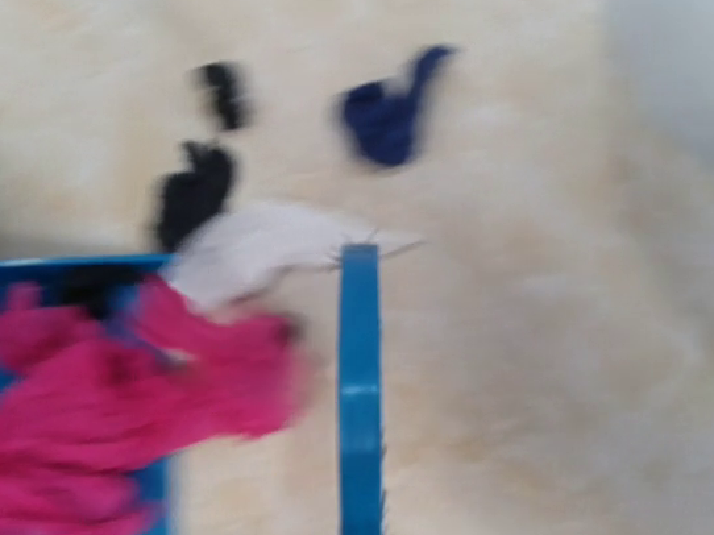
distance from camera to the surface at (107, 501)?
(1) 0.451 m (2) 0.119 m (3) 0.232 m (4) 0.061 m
(3) 0.232 m
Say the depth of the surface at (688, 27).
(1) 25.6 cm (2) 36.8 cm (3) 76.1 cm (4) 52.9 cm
(1) 25.6 cm
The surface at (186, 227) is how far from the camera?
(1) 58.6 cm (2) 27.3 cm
(2) 27.3 cm
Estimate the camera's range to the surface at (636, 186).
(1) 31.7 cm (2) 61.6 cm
(1) 31.7 cm
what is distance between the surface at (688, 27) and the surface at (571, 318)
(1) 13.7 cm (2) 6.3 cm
(1) 13.7 cm
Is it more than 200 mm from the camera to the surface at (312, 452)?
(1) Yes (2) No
(1) Yes
